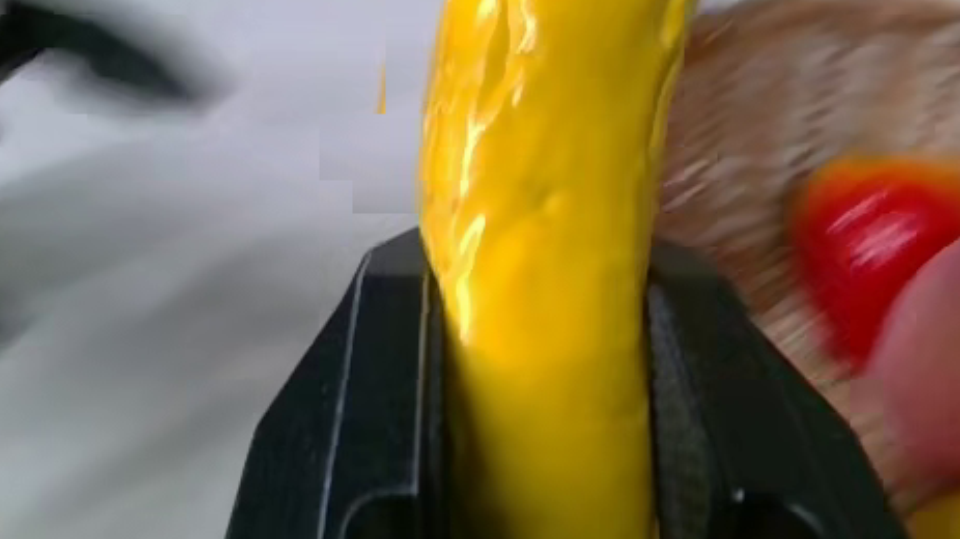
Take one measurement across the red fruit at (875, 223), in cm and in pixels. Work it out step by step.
Physical size: about 5.4 cm
Endpoints: (811, 302), (926, 161)
Apparent size = sqrt((926 - 811)^2 + (302 - 161)^2) = 182 px
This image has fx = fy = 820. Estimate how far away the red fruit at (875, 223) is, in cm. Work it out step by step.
Depth = focal length * physical size / apparent size = 820 * 5.4 / 182 = 24.3 cm
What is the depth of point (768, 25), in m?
0.236
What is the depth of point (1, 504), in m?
0.234
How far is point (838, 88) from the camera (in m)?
0.252
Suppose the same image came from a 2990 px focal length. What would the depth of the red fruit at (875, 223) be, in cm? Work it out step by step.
Depth = focal length * physical size / apparent size = 2990 * 5.4 / 182 = 88.7 cm
